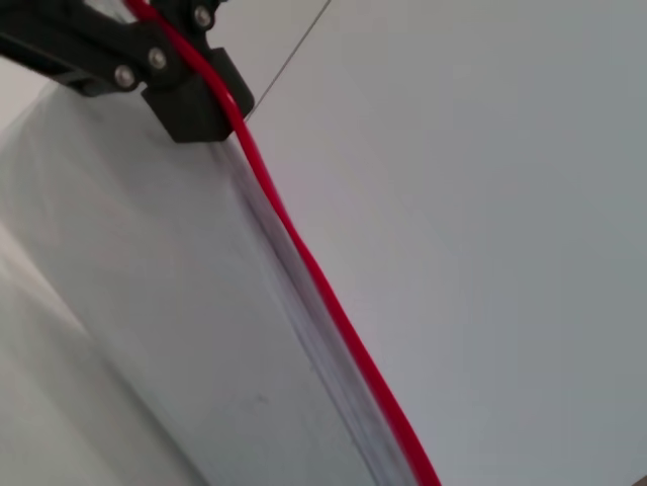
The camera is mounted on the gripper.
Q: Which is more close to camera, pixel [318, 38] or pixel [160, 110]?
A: Pixel [160, 110]
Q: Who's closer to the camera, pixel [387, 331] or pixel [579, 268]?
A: Pixel [579, 268]
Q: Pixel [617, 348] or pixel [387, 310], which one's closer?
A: Pixel [617, 348]
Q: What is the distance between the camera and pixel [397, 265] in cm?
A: 39.1 cm
